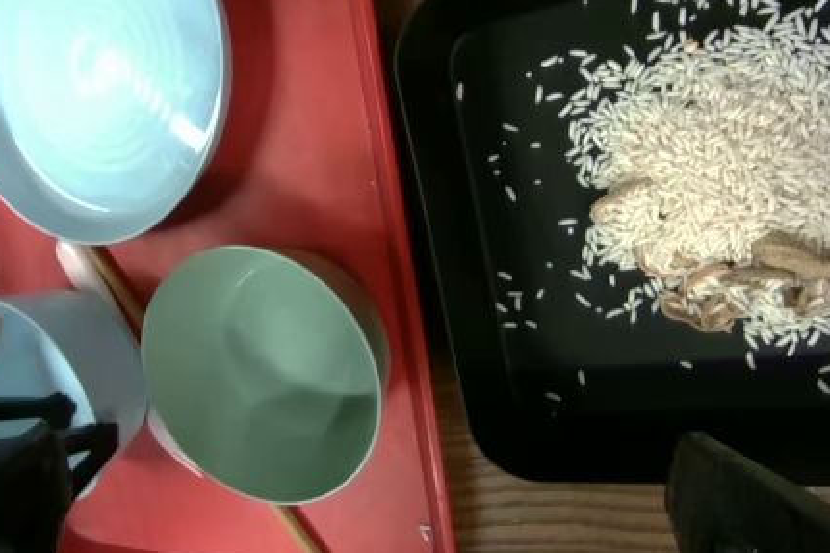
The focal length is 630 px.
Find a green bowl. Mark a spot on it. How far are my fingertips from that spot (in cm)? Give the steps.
Where the fingertips would meet: at (366, 461), depth ~ 9.5 cm
Green bowl: at (264, 336), depth ~ 31.6 cm
Ahead = object depth - fingertip depth = 31.6 - 9.5 = 22.1 cm
Right of the fingertips ~ -5.2 cm
Down from the fingertips ~ 1.8 cm
Total distance = sqrt(ahead**2 + right**2 + down**2) = sqrt(22.1**2 + (-5.2)**2 + 1.8**2) = 22.8 cm
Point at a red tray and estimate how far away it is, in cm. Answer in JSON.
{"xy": [299, 187], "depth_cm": 29.6}
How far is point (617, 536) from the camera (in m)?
0.273
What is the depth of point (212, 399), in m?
0.311
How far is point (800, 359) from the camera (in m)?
0.230
